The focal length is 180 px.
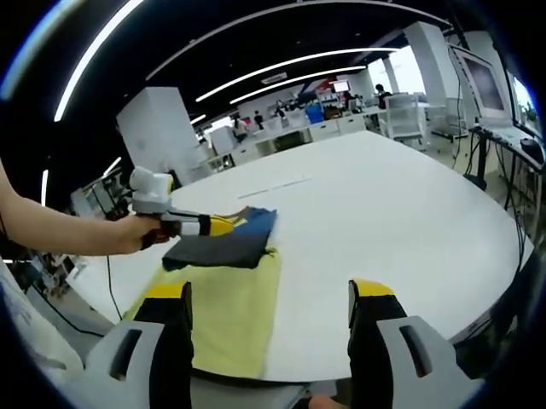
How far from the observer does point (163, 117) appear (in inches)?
99.68

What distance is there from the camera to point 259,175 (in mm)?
843

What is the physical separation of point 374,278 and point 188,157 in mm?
3425

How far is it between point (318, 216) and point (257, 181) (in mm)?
431

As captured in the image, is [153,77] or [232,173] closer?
[232,173]

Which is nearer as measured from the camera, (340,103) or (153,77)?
(153,77)

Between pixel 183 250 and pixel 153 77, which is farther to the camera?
pixel 153 77

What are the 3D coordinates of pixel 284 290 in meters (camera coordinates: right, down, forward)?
(0.023, 0.131, 0.256)

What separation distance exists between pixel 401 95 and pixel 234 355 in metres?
2.42

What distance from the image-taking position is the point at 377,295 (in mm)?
78

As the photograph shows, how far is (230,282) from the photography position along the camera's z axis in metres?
0.30

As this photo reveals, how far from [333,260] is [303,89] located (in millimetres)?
7110

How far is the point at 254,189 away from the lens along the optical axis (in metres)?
0.70

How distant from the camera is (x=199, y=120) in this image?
5.93 metres

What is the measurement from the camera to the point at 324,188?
503 mm

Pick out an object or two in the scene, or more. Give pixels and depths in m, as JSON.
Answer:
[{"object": "white bench", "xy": [392, 213], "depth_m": 0.303}, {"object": "template", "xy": [223, 311], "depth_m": 0.245}]

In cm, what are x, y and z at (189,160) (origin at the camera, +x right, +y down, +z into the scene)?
(-148.6, -82.9, 306.8)

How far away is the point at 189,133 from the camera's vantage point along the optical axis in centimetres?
321.4
